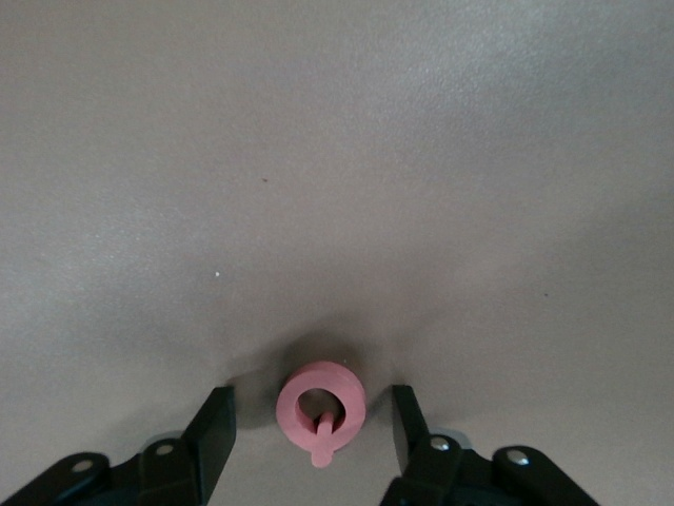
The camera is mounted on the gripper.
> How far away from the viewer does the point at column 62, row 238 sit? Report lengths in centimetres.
15.0
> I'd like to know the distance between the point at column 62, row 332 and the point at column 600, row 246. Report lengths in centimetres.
20.2
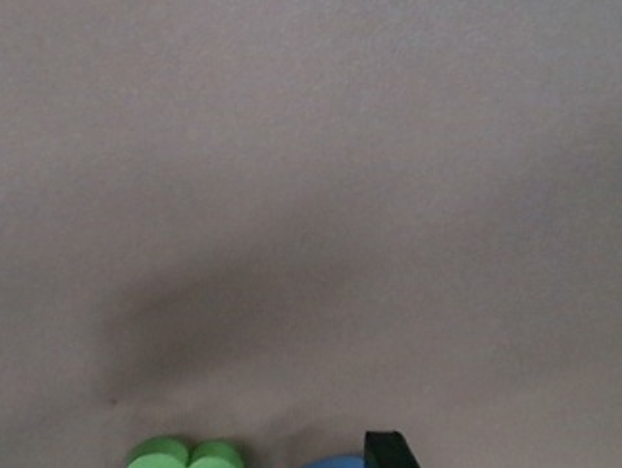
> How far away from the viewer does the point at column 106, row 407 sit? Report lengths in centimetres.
19.1
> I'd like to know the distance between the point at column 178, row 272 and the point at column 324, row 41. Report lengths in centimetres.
6.7
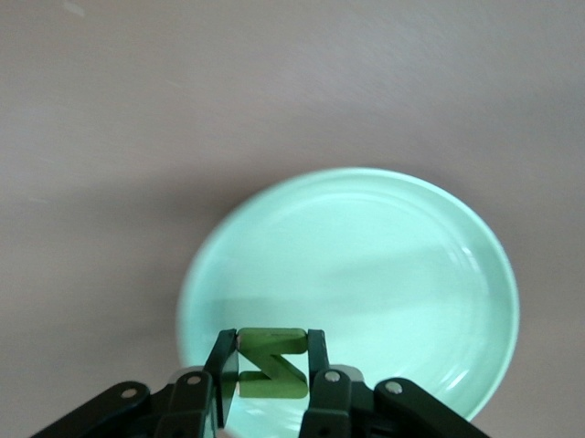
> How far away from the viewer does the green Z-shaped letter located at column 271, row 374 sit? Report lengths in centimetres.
14.6
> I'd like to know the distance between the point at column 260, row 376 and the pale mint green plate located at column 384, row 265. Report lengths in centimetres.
10.7
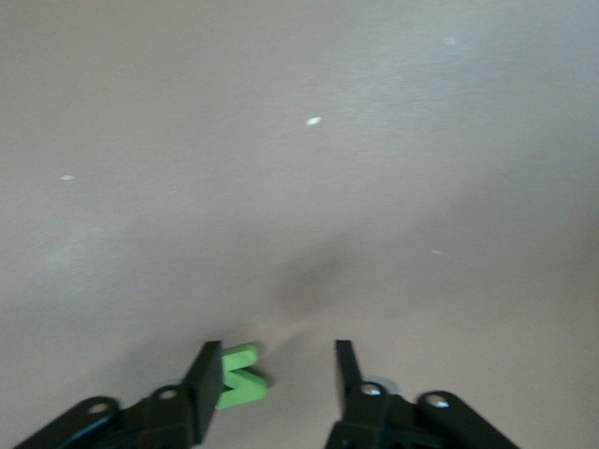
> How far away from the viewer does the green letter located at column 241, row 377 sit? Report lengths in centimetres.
19.9
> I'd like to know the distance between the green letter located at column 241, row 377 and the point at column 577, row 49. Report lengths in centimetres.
25.2
